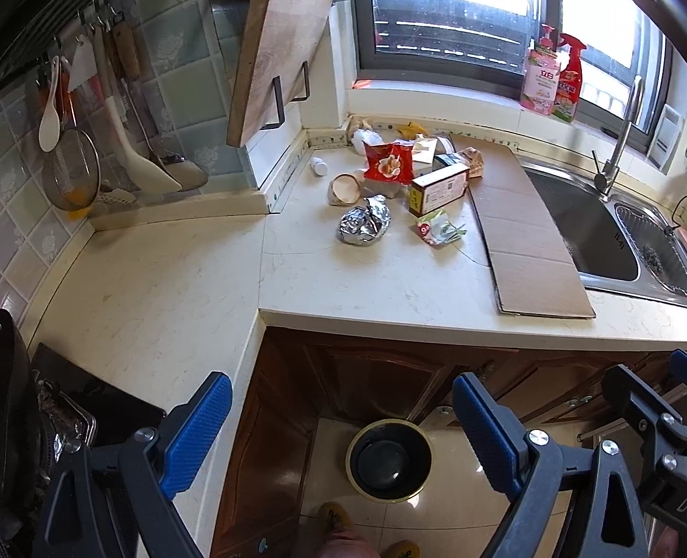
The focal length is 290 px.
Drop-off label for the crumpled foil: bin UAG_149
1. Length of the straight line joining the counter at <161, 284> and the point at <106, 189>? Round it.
0.22 meters.
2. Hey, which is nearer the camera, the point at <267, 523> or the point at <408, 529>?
The point at <267, 523>.
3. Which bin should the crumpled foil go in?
The crumpled foil should go in bin UAG_149.
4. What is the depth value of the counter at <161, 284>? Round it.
0.38 meters.
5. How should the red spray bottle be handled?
Grip it firmly around the body and keep it upright without squeezing the trigger.
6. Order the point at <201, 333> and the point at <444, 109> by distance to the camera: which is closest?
The point at <201, 333>.
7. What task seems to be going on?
Clearing trash off a kitchen counter
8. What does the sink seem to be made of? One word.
Metal
